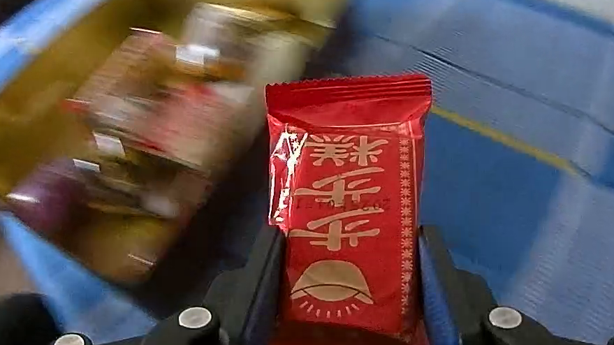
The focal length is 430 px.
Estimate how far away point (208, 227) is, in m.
0.21
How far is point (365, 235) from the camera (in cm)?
11.1
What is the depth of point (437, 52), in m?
0.32
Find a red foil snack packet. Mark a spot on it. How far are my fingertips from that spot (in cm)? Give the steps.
Where the fingertips would meet: pixel (353, 239), depth ≈ 12.9 cm
Red foil snack packet: pixel (348, 139), depth ≈ 14.0 cm
Forward = object depth − fingertip depth = 14.0 − 12.9 = 1.1 cm
Right of the fingertips ≈ -0.2 cm
Down from the fingertips ≈ -3.1 cm
Straight-line distance = √(forward² + right² + down²) = √(1.1² + (-0.2)² + (-3.1)²) = 3.3 cm
